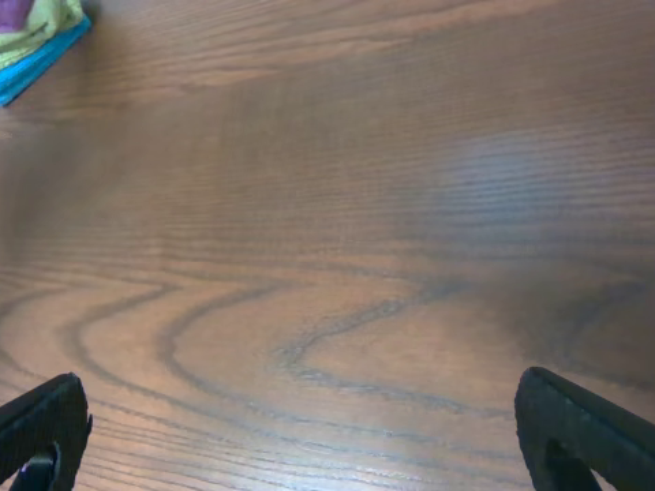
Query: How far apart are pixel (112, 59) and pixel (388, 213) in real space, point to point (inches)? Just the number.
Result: 14.4
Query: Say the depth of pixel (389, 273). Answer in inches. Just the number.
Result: 10.3
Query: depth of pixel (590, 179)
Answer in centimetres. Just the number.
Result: 24.1
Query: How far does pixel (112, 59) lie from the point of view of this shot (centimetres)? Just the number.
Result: 45.2
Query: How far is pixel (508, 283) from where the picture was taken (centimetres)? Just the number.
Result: 23.7
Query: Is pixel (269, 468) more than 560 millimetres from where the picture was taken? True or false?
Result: False.
